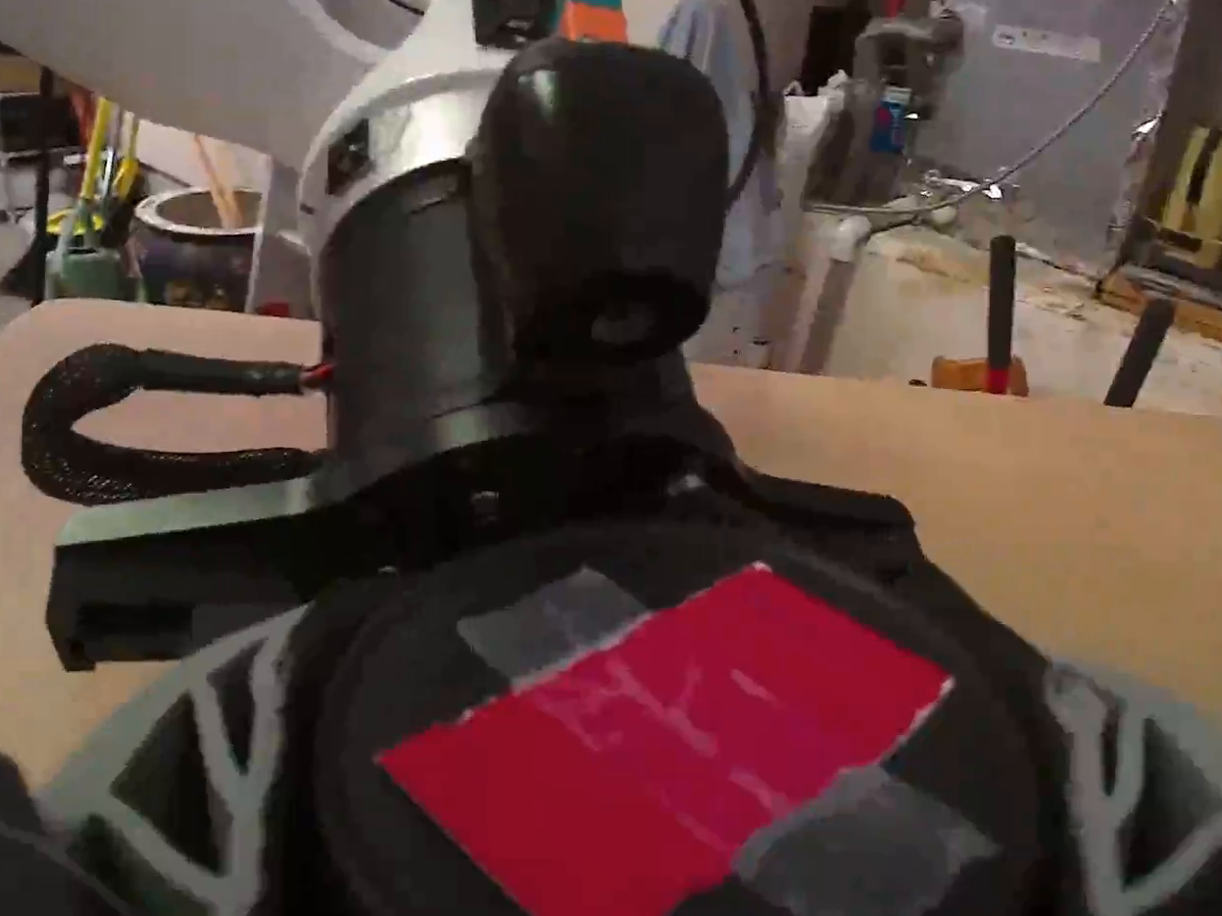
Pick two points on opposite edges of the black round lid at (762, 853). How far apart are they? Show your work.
Actual size: about 5.8 cm
Opposite edges: (323, 864), (1041, 847)
Apparent size = sqrt((1041 - 323)^2 + (864 - 847)^2) = 718 px
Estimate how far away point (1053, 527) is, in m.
0.29
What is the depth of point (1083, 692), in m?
0.09
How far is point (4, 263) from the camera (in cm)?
230.9
